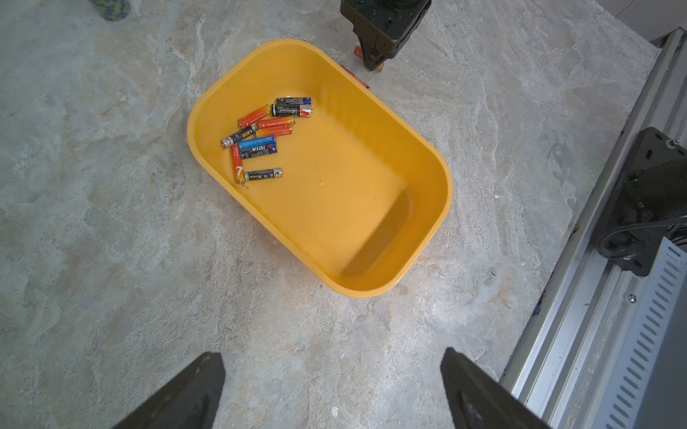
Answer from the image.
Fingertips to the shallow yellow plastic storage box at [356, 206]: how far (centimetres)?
Approx. 20.0 centimetres.

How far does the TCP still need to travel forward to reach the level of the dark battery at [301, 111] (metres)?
Approx. 0.255 metres.

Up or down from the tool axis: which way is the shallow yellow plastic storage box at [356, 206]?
Down.

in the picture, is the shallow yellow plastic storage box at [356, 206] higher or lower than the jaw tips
Higher.

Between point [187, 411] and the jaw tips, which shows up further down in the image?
Point [187, 411].

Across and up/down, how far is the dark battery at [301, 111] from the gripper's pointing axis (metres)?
Left 0.041 metres, up 0.069 metres.

